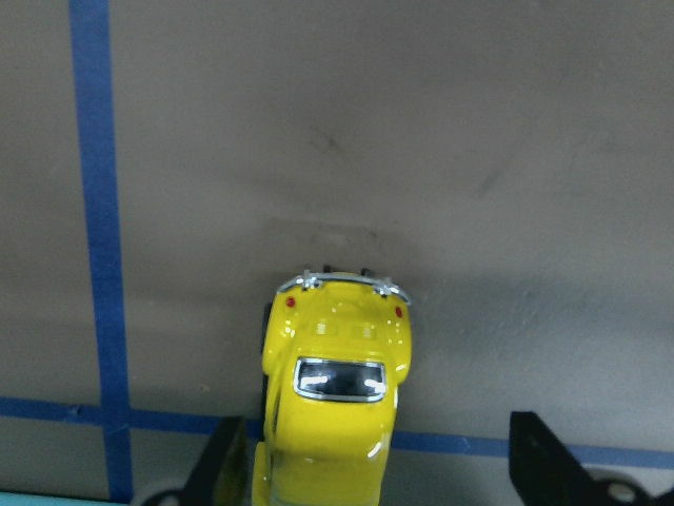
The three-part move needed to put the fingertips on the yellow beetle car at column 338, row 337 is 0.012 metres left, 0.036 metres up and 0.016 metres back.
